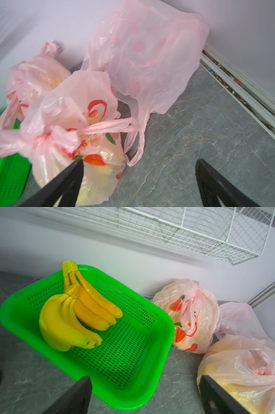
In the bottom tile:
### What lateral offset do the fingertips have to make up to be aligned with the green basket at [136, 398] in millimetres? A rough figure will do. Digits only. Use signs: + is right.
-11

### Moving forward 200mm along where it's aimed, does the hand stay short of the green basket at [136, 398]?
nope

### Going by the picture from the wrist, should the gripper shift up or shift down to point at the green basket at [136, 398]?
down

